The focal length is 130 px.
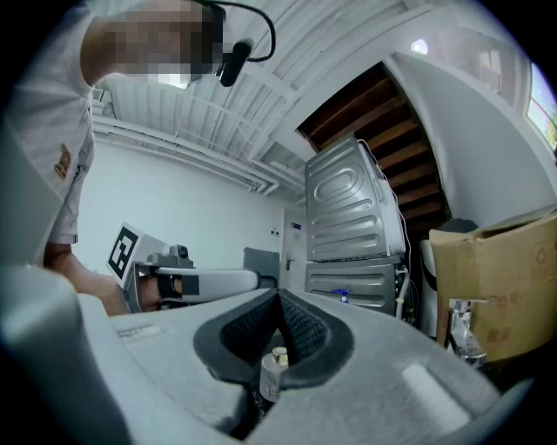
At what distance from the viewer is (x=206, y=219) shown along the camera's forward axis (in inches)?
73.11

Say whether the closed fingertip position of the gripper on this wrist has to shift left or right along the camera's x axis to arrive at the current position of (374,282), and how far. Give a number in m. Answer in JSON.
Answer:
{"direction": "right", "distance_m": 0.419}

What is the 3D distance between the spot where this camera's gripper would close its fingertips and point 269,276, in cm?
206.4

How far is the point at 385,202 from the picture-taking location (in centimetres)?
60.3

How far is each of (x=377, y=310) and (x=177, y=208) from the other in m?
2.347

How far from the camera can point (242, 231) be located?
84.70 inches

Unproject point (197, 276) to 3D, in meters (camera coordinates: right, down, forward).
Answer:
(-0.068, 0.046, 0.094)

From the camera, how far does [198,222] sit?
5.825ft

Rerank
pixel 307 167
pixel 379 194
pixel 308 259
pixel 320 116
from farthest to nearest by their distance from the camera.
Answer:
pixel 320 116 → pixel 307 167 → pixel 308 259 → pixel 379 194

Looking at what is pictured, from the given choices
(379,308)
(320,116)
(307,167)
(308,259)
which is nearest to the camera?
(379,308)

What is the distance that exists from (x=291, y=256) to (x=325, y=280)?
1981 mm

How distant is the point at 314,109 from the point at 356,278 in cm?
160.2

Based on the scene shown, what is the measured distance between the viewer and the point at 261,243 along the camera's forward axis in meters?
2.297

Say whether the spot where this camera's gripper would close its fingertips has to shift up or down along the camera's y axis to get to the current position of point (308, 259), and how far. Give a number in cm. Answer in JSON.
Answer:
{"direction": "down", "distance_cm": 18.5}

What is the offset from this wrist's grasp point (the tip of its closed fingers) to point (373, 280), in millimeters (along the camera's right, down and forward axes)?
(417, 203, 368)

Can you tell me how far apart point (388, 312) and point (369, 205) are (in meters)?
0.495

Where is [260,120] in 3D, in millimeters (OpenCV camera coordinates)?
(-258, -1370, 1503)

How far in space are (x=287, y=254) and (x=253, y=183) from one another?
151.4 cm

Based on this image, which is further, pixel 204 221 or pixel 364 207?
pixel 204 221

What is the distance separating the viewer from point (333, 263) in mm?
659

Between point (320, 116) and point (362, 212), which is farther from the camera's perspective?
point (320, 116)

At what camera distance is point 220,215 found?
2002 millimetres

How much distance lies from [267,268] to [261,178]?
5.008ft

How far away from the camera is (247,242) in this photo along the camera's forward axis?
215.5cm

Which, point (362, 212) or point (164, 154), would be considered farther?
point (164, 154)

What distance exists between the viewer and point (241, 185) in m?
2.380

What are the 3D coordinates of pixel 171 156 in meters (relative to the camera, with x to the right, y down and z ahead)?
(-1.675, -1.011, 1.578)
